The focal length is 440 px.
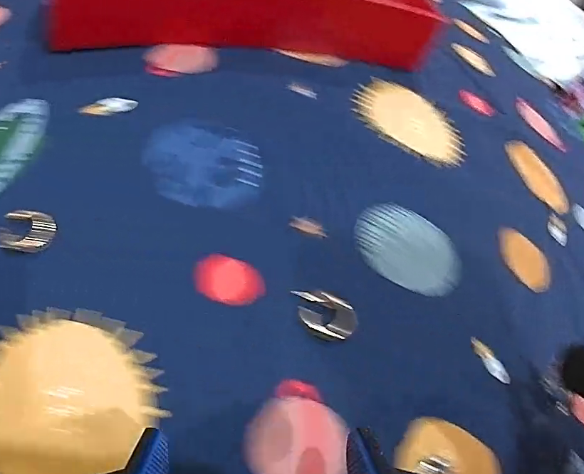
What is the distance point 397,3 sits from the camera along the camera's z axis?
30.5 centimetres

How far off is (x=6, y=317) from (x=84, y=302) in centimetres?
3.1

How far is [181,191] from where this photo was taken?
0.596 feet

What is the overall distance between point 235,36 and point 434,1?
319 mm

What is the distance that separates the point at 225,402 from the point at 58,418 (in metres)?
0.057

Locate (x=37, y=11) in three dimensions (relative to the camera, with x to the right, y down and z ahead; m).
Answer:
(-0.170, -0.170, 0.242)

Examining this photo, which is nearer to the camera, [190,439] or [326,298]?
[190,439]

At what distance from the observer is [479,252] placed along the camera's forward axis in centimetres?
21.4

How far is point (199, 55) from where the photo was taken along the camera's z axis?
9.36 inches

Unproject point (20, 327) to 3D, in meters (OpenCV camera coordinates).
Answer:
(-0.096, 0.028, 0.131)

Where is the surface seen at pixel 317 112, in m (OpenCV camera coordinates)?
(0.014, -0.069, 0.235)

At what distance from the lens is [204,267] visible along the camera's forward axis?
0.164 m

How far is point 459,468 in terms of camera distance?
14.7 cm

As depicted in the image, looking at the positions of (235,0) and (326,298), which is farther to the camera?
(235,0)

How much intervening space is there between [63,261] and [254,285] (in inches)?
2.92

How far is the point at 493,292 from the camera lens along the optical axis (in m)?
0.202

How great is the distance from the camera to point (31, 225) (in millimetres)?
153

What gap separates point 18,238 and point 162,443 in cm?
10.4

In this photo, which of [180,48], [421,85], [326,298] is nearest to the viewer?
[326,298]

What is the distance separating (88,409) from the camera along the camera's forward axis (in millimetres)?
123

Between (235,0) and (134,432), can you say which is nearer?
(134,432)

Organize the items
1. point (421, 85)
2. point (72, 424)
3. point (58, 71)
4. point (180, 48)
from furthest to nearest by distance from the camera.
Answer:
point (421, 85)
point (180, 48)
point (58, 71)
point (72, 424)

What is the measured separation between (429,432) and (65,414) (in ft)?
0.441
